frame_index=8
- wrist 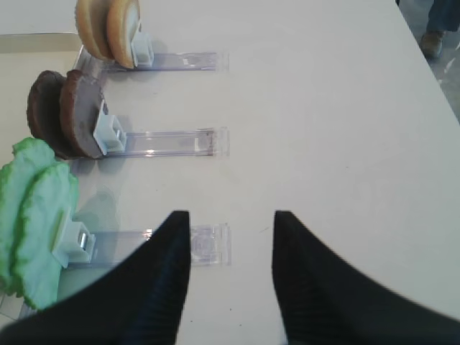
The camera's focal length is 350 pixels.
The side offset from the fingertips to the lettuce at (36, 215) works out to 13.8 centimeters left.
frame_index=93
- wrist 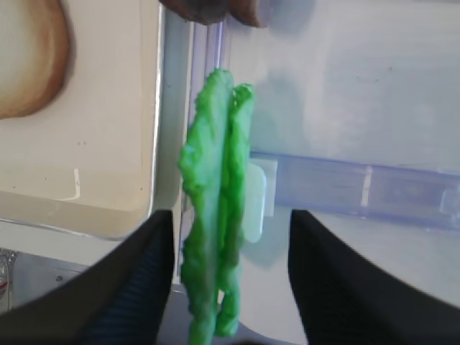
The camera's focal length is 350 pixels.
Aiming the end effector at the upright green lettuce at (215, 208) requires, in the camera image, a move up.
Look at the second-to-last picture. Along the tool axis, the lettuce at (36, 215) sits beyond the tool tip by 12.2 centimeters.
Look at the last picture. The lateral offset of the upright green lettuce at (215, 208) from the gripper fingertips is 0.5 centimeters left.
